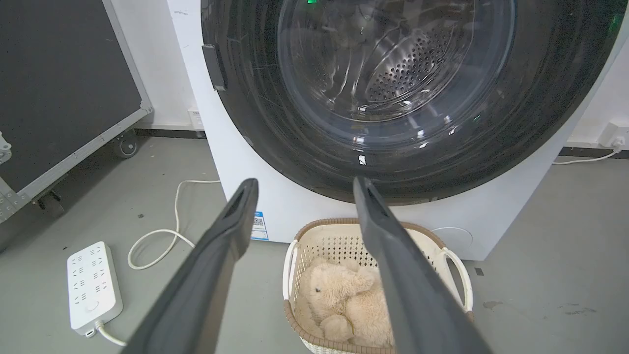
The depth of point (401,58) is 14 inches.
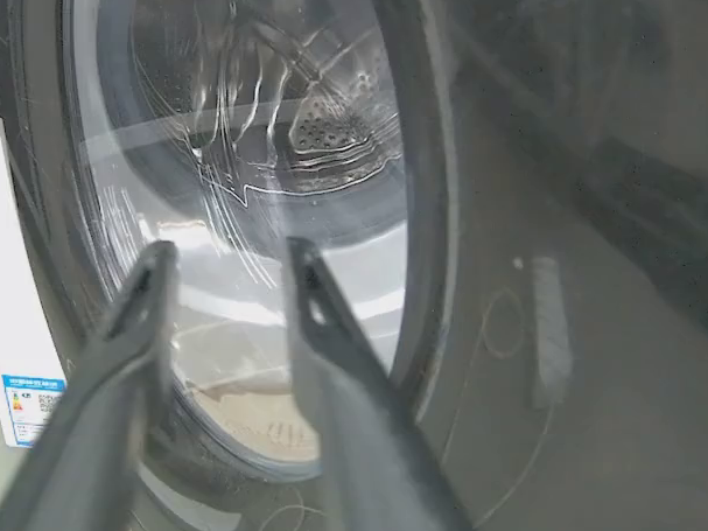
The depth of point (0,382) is 22 inches.
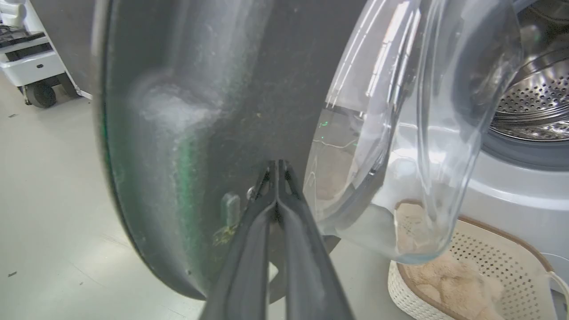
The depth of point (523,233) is 17 inches.
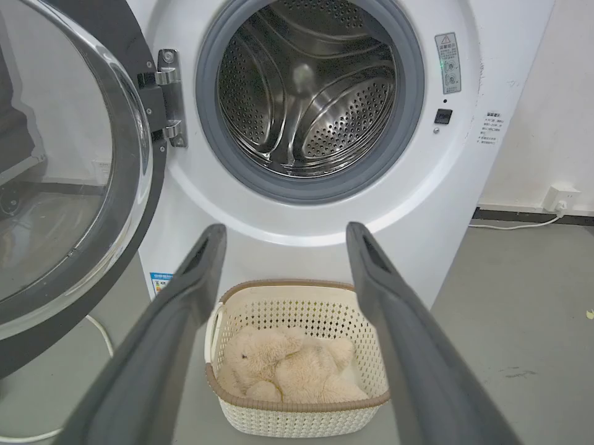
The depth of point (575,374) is 25 inches.
